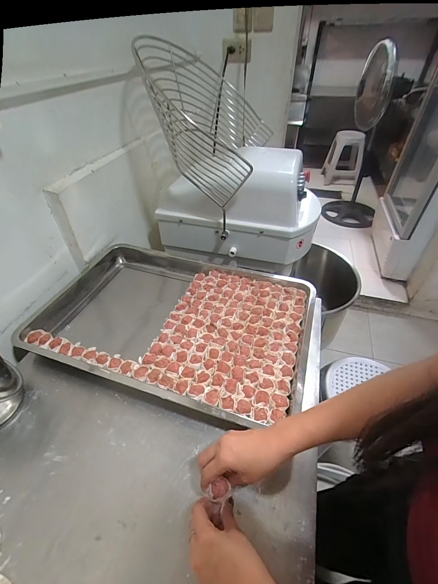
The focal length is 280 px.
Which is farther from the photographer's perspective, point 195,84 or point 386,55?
point 386,55

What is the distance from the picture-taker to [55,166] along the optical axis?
64.8cm

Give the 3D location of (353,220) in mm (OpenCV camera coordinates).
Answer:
(1156, -612, 2358)

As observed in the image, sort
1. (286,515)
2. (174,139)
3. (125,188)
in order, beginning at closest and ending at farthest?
(286,515)
(174,139)
(125,188)

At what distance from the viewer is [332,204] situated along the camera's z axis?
254.3cm

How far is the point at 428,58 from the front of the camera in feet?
6.175

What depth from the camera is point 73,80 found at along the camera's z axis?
0.630 metres

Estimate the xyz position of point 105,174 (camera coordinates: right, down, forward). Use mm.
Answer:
(-321, -333, 780)

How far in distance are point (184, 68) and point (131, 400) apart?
3.335ft

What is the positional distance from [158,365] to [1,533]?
0.304 meters

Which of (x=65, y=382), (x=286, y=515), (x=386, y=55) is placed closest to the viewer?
(x=286, y=515)

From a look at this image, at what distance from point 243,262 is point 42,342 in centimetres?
62.0

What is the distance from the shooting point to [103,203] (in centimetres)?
78.9

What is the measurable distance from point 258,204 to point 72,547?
2.784ft

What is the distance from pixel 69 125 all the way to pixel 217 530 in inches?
33.10

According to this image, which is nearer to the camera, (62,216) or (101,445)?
(101,445)

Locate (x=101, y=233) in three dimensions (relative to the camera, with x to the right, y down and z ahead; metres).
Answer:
(-0.339, -0.168, 0.791)

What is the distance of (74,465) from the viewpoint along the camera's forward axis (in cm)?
43.8

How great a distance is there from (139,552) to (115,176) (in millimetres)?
850

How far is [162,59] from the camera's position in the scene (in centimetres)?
83.4

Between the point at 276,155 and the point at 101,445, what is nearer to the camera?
the point at 101,445

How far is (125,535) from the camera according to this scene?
375 millimetres

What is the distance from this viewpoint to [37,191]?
2.011ft
